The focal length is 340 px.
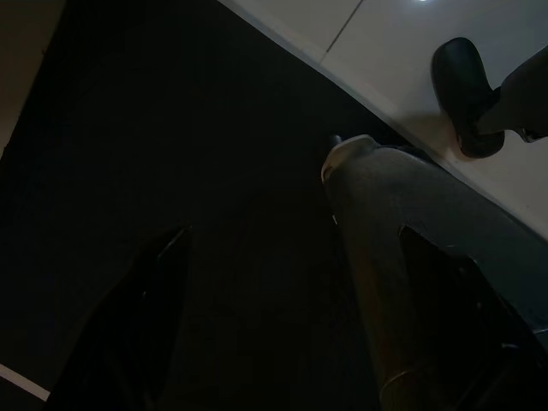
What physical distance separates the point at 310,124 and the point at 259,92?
97 millimetres

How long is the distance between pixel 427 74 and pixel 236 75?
0.303 metres

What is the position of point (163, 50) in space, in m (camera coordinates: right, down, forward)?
(-0.173, -0.242, 0.530)

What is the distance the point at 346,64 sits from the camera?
21.11 inches

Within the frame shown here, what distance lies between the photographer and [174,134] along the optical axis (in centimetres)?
56.0

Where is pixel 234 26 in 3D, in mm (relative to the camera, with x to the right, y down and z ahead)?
(-61, -275, 521)

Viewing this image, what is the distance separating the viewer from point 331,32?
525 mm

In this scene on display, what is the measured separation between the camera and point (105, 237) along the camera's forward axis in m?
0.606

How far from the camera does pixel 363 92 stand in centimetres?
54.5

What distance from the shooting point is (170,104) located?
21.60 inches

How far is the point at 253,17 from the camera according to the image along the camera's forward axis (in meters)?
0.519

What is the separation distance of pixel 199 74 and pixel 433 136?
394mm

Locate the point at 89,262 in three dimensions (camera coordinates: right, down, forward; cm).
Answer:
(-33.6, 10.2, 61.9)

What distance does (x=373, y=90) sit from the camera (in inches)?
21.45

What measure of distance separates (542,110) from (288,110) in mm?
328

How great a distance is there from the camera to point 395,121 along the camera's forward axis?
556 mm

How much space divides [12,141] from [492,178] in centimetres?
81.8

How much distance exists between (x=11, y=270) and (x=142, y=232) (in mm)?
270
